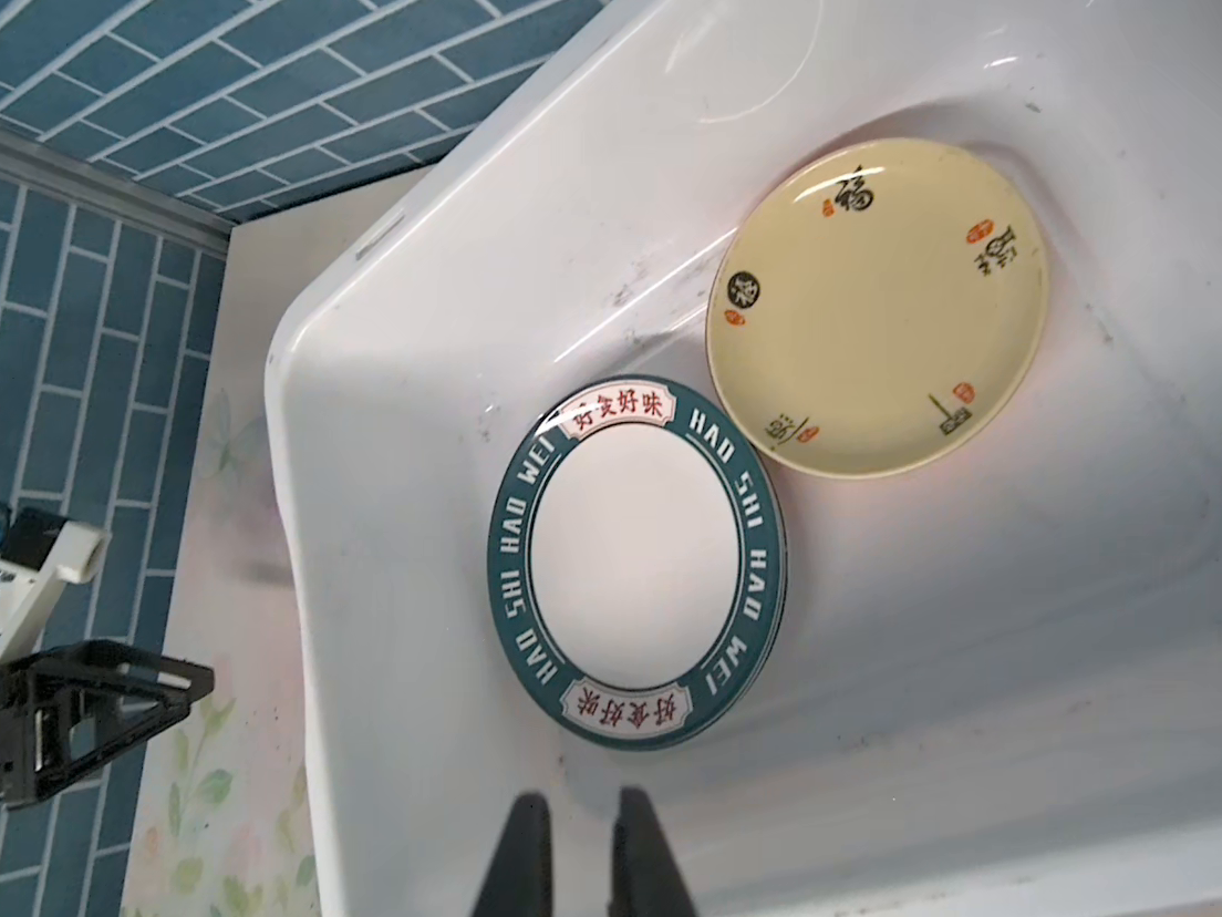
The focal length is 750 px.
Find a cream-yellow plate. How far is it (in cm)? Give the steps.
Pixel: (880, 305)
Endpoints: (707, 308), (1048, 308)
Span in pixels = 1048 - 707 = 341 px
Actual span ≈ 14.9 cm
Distance from the camera = focal length × actual span / span in pixels = 750 × 14.9 / 341 = 32.8 cm
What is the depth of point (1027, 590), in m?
0.306
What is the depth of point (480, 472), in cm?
48.9
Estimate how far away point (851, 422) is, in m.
0.344
